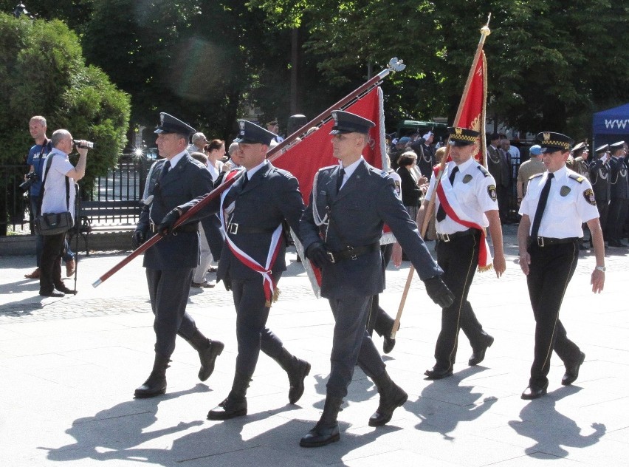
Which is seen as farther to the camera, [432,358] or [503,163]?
[503,163]

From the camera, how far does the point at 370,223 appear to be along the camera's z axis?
5.32m

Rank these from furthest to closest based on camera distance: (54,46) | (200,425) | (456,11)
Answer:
(456,11), (54,46), (200,425)

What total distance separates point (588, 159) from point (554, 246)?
64.3 feet

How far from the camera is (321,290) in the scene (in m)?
5.47

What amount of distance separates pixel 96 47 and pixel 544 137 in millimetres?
31268

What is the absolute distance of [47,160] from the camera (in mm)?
10344

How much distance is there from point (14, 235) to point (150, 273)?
8.36 metres

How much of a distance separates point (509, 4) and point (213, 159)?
13085 millimetres

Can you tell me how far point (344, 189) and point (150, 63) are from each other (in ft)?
105

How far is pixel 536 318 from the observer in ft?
21.5

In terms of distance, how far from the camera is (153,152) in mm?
27969

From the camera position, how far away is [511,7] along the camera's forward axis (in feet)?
74.4

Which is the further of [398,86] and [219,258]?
[398,86]

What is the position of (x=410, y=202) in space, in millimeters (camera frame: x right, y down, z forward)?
(1401, -456, 13891)

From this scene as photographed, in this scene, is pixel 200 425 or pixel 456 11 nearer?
pixel 200 425

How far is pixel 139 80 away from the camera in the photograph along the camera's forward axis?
37094mm

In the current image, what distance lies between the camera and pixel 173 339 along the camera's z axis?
20.8 feet

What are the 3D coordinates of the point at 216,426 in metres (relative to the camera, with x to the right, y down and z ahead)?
(-0.58, 1.14, 5.63)

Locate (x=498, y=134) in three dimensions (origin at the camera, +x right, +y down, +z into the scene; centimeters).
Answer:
(408, -218, 2116)

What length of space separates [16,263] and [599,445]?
952cm

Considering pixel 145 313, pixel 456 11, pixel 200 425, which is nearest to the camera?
pixel 200 425

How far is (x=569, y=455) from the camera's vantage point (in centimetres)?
514
